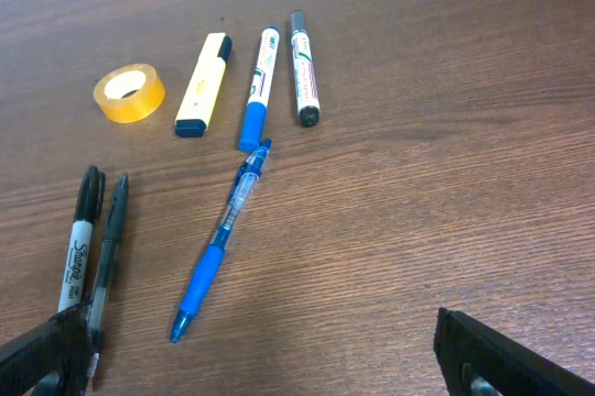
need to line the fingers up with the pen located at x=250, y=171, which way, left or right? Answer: left
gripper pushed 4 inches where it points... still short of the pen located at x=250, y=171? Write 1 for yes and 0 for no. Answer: 1
